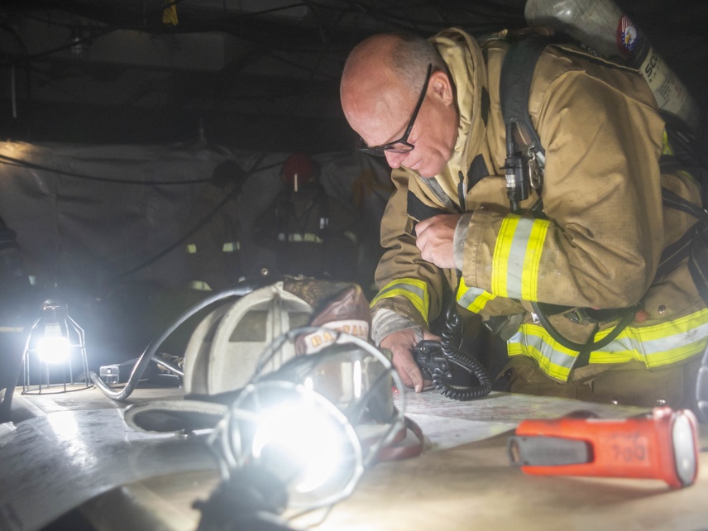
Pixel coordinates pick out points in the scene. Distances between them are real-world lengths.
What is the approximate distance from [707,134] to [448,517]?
6539mm

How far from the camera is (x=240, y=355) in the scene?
1.39 meters

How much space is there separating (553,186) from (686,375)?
864 mm

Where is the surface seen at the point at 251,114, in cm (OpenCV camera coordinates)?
(-110, -162, 737)

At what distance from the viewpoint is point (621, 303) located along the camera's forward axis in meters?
1.99

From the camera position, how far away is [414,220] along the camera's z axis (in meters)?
2.83

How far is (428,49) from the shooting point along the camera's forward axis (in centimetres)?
230

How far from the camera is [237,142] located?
23.9ft

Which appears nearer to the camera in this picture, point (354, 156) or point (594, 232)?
point (594, 232)

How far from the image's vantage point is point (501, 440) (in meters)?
1.53

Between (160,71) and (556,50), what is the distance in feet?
17.9

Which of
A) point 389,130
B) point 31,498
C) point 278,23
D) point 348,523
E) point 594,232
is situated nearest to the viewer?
point 348,523

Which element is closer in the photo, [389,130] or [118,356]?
[389,130]

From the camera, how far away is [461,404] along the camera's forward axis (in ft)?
6.99

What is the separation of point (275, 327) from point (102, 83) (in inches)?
240

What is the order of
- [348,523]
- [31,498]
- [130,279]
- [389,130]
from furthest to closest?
[130,279], [389,130], [31,498], [348,523]

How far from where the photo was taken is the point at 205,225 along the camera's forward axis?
7270 mm

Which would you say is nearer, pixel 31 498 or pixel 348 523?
pixel 348 523

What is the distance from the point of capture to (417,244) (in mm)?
2299

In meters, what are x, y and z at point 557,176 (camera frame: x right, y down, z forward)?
(0.60, -0.26, 2.01)

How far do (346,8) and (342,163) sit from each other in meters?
2.69

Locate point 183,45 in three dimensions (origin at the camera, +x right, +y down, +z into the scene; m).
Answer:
(-1.64, -2.12, 6.63)

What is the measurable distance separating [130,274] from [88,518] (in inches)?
240
